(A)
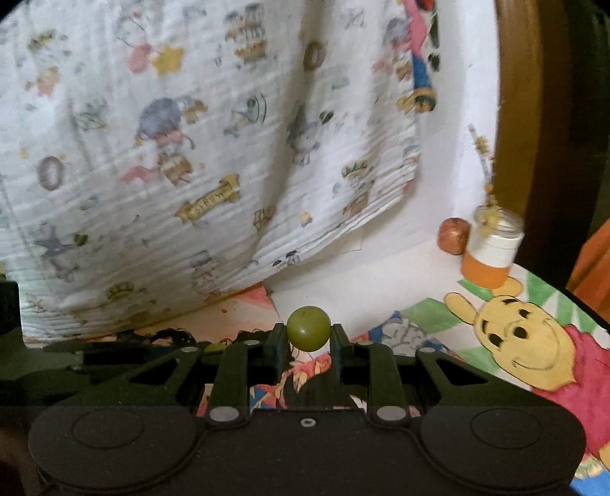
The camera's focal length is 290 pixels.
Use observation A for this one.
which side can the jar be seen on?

right

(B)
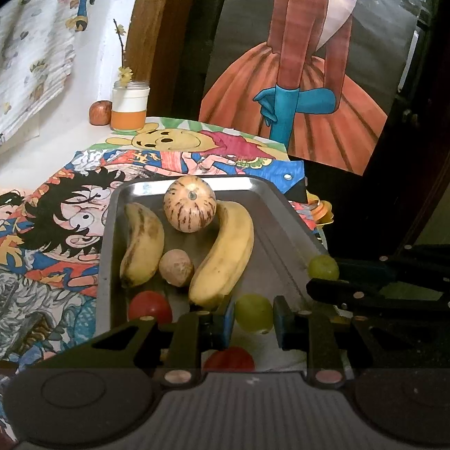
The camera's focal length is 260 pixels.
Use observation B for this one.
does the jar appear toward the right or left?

left

